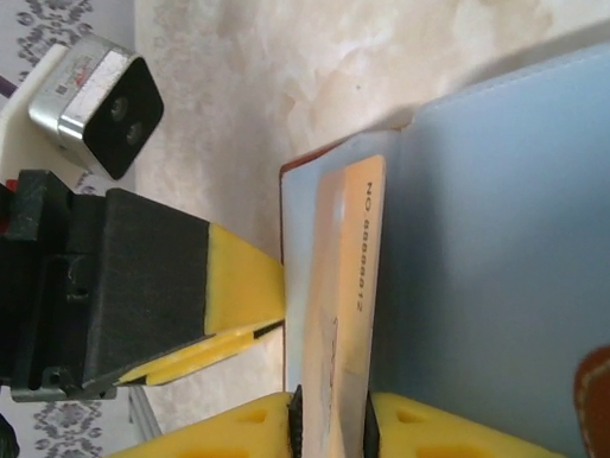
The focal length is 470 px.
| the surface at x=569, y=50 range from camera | 7.9cm |
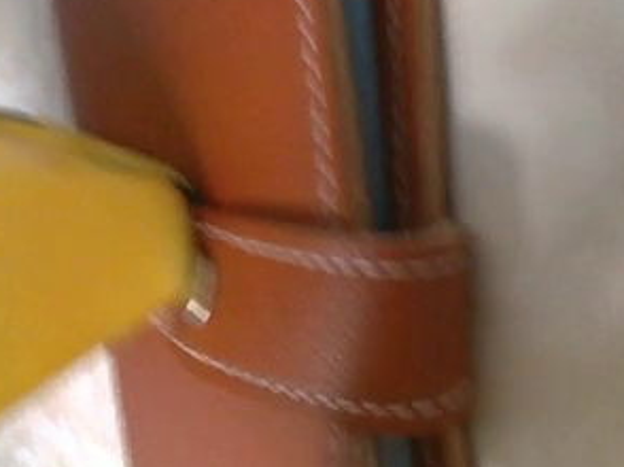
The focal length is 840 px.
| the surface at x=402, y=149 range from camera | 9.5cm |
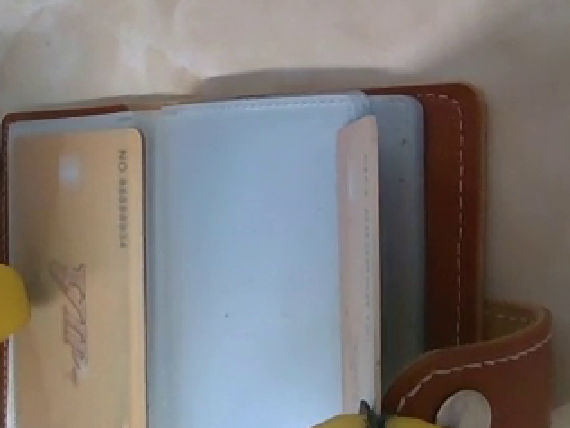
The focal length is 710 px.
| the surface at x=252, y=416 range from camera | 14.6cm |
